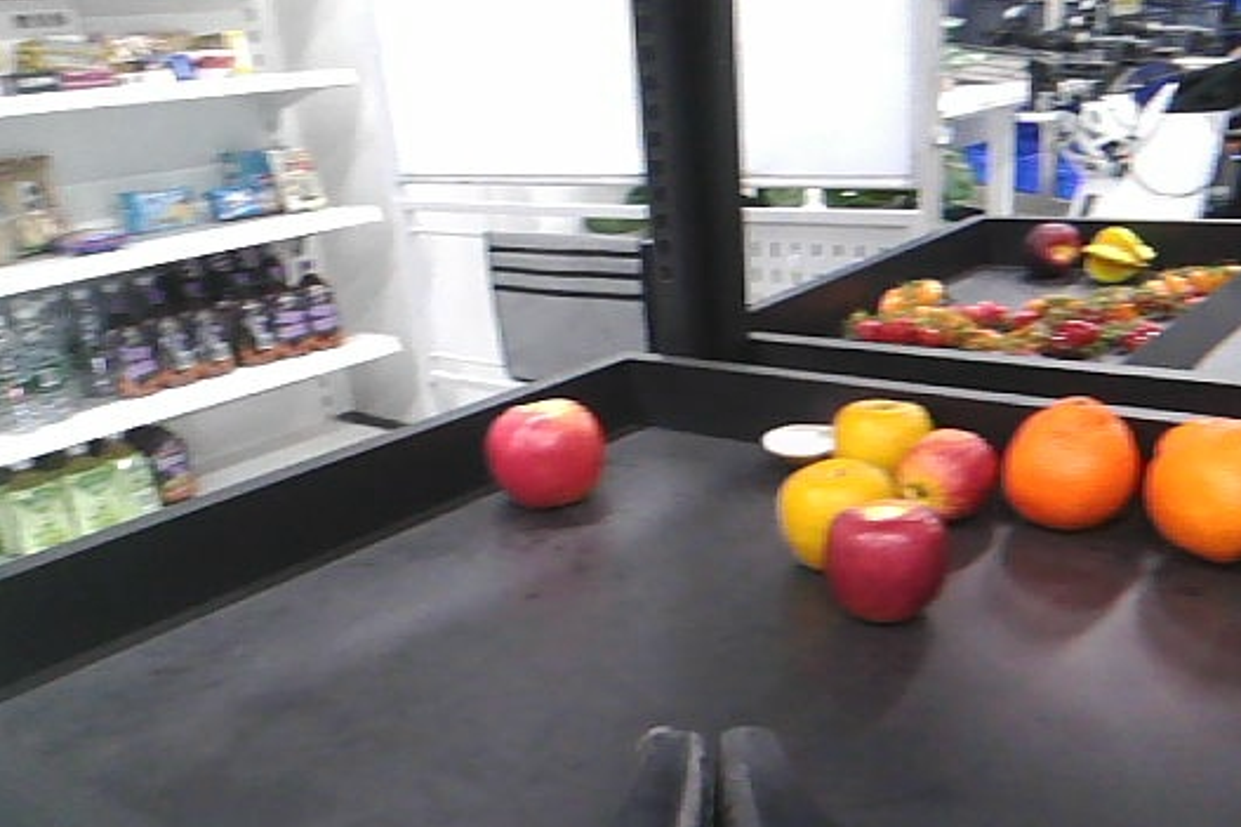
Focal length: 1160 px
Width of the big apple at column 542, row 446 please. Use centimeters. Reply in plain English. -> The real-world width of the big apple at column 542, row 446 is close to 9.6 cm.
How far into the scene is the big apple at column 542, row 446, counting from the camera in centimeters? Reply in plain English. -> The range from the camera to the big apple at column 542, row 446 is 94.1 cm.
